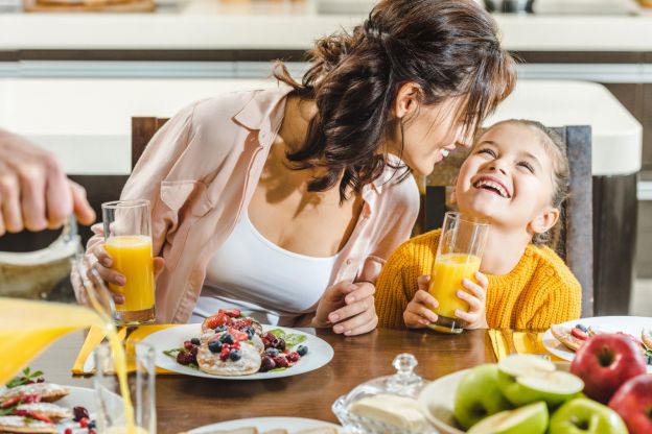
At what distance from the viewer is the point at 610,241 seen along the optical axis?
258 cm

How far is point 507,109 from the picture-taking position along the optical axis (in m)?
3.00

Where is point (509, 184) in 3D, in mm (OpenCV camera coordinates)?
(362, -65, 1943)

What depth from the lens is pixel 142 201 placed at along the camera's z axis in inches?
62.1

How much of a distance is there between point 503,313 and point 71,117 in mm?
1413

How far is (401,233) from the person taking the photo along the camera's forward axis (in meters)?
2.12

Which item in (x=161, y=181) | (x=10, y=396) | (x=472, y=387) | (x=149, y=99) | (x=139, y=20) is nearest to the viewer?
(x=472, y=387)

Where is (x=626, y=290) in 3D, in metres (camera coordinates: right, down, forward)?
(0.80, 0.20, 2.63)

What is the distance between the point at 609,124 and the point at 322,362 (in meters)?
1.51

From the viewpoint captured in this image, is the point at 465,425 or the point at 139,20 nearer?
the point at 465,425

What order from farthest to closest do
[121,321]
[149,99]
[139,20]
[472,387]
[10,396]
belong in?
[139,20] > [149,99] > [121,321] > [10,396] > [472,387]

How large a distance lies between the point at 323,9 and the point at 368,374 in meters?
3.13

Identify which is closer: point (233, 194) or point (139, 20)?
point (233, 194)

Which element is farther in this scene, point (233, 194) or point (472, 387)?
point (233, 194)

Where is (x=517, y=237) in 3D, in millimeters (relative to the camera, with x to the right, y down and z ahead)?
(396, 42, 2033)

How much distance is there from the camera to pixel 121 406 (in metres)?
0.98

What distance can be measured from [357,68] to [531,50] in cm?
239

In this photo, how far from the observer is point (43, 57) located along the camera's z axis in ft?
13.4

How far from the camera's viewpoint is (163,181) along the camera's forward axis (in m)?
1.91

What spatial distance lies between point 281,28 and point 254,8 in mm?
376

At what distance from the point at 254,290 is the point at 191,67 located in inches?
86.4

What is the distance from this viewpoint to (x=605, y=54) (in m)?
4.13

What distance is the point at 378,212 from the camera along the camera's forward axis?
6.81ft
